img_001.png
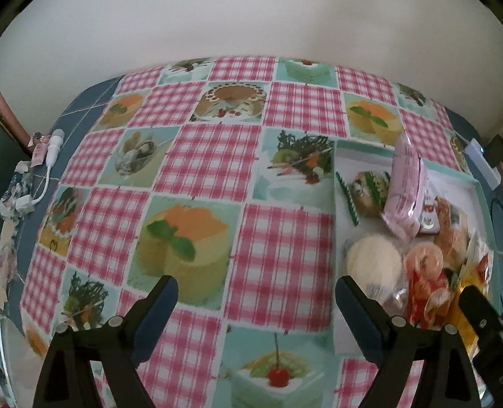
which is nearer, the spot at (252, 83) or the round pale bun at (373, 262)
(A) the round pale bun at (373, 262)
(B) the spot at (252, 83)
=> A
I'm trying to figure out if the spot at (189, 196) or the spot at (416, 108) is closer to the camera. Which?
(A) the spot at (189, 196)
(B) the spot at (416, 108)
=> A
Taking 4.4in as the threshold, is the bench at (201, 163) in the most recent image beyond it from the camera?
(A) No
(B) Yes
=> B
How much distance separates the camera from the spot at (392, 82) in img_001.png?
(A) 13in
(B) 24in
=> A
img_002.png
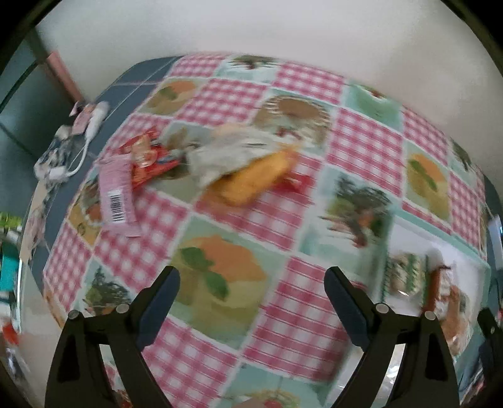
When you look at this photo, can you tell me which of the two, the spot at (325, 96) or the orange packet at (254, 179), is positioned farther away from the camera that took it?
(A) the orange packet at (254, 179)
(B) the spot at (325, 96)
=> B
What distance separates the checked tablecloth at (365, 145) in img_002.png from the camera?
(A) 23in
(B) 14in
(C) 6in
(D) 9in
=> D
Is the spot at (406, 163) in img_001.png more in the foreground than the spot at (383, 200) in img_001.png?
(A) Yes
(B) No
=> A
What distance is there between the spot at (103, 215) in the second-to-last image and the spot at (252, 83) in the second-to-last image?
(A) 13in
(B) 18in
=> A
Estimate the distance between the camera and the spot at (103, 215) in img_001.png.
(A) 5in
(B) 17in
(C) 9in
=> C
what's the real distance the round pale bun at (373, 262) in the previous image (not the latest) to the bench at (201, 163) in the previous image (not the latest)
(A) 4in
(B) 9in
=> B
